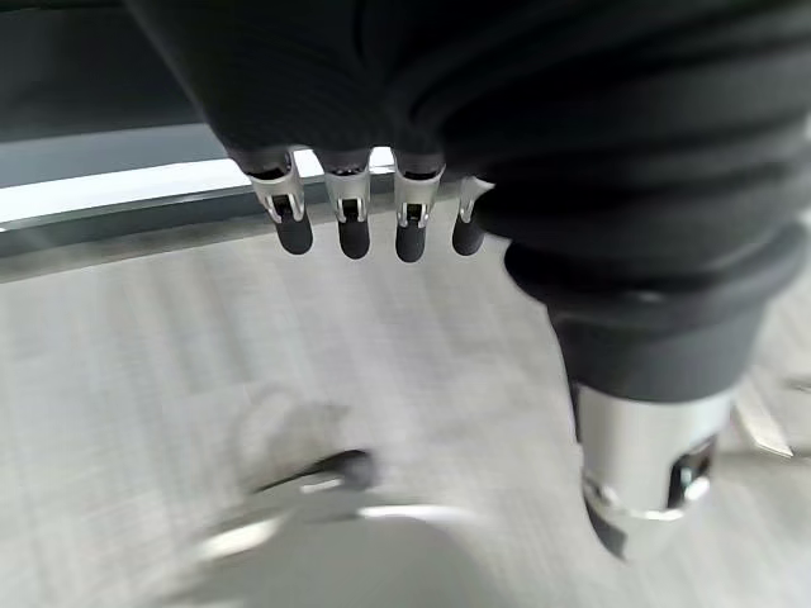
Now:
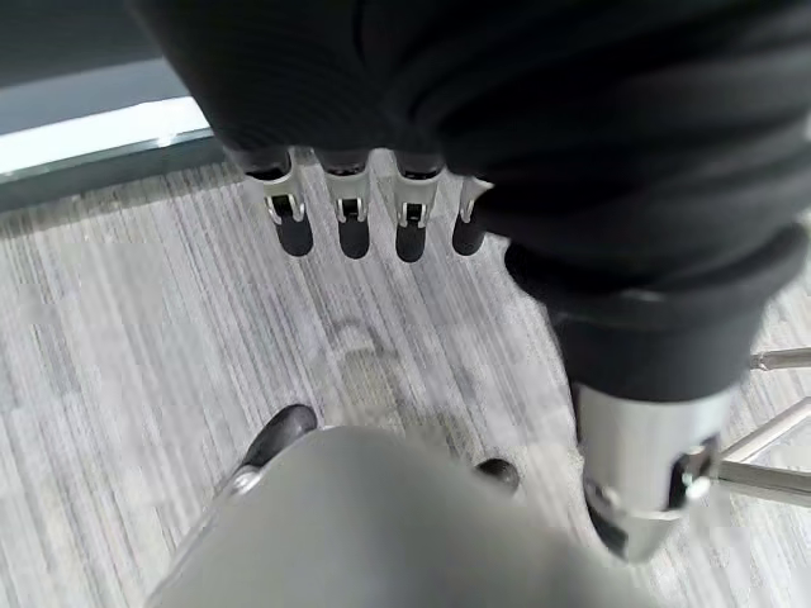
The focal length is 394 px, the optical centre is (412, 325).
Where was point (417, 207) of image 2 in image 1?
on the gripper
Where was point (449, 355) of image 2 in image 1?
hidden
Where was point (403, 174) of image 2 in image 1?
on the gripper
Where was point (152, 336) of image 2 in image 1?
[330, 325]
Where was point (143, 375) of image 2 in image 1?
[322, 358]
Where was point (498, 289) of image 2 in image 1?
hidden
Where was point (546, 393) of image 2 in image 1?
hidden
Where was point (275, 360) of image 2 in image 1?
[428, 354]
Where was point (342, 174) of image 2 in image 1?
on the gripper
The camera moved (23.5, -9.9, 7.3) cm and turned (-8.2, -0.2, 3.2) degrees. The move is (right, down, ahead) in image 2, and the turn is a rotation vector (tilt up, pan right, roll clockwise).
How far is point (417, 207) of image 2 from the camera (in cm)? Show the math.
In image 1: it moves with the camera, so can't triangulate
Estimated depth ≈ 15.7 cm
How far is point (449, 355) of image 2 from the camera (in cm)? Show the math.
In image 1: hidden, so can't triangulate
Estimated depth ≈ 65.2 cm
